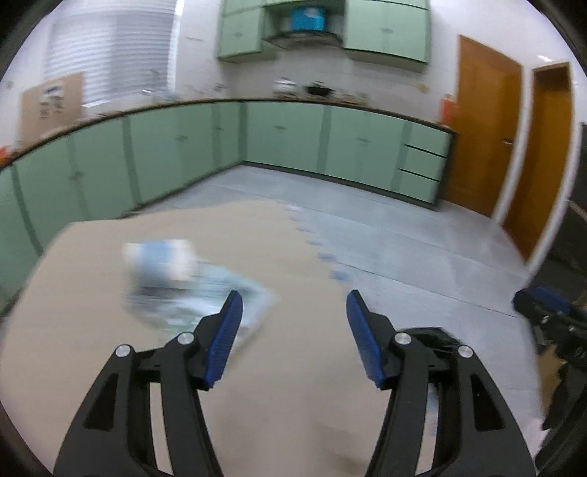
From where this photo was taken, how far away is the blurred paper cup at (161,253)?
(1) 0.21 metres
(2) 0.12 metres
(1)
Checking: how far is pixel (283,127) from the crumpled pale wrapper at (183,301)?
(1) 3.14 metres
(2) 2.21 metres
(2)
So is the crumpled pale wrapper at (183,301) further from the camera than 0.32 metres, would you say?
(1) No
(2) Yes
(1)
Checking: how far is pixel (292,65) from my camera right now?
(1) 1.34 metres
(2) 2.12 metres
(2)
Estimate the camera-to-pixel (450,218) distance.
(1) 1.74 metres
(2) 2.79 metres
(1)
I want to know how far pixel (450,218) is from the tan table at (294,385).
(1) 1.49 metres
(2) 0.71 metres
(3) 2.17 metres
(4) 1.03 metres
(3)
